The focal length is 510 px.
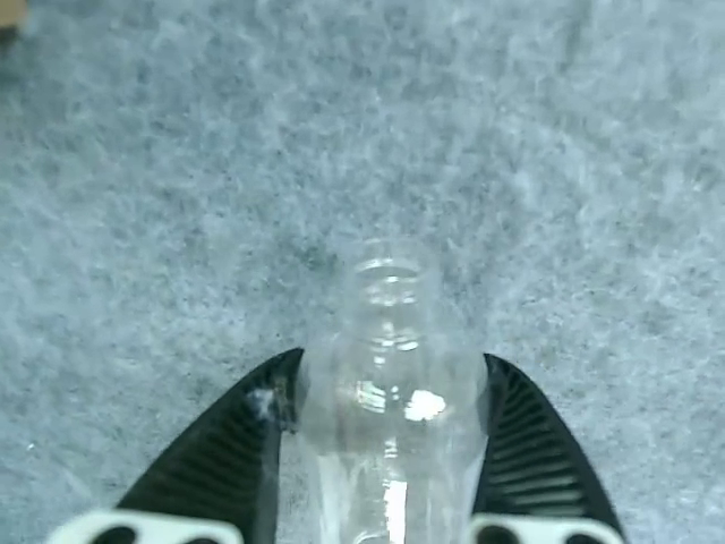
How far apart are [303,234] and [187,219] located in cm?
2.7

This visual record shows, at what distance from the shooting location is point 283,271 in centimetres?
12.1

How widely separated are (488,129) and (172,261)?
7.9cm

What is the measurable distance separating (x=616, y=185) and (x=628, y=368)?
48 mm

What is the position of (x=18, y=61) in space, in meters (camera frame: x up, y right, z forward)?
(0.043, -0.073, 0.104)

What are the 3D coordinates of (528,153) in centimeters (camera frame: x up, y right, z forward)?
(2.4, 3.1, 10.4)

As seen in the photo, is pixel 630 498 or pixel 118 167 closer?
pixel 118 167

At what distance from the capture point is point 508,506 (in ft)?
0.264

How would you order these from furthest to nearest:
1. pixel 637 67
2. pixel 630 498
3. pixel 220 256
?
pixel 630 498, pixel 220 256, pixel 637 67

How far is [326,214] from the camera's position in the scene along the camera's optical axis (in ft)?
0.373

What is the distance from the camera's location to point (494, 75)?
98 millimetres

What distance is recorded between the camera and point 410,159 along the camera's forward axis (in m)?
0.106

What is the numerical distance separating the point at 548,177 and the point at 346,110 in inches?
1.72

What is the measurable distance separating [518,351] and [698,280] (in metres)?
0.042

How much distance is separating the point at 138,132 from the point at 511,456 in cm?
9.8

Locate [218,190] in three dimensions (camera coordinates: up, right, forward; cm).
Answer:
(1.8, -3.5, 11.3)

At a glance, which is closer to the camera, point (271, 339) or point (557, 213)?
point (557, 213)

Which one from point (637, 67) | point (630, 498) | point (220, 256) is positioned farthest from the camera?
point (630, 498)

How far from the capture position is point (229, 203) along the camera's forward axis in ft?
0.375

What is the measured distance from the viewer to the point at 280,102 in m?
0.103

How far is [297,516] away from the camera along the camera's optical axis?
161 mm

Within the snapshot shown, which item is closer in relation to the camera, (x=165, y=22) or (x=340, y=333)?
(x=165, y=22)

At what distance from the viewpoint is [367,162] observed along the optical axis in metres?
0.107
